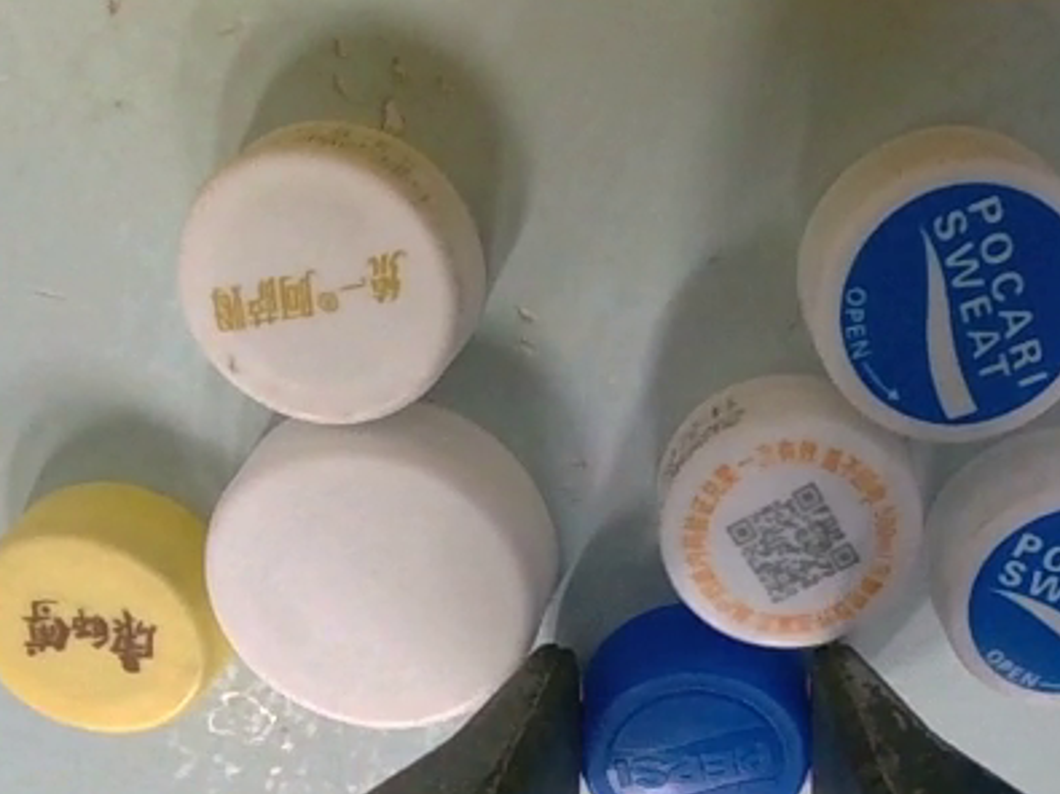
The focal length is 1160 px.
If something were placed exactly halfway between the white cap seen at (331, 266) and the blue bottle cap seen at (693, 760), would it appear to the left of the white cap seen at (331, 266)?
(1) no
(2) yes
1
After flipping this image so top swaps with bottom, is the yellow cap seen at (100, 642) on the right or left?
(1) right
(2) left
2
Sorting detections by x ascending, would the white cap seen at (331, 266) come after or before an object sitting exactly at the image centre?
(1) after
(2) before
2
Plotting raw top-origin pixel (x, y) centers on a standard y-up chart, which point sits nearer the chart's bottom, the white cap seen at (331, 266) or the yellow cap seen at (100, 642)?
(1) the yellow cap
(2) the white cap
2
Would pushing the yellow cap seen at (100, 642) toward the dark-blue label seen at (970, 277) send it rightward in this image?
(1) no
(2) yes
2
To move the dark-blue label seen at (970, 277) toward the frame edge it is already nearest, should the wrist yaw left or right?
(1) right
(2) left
2
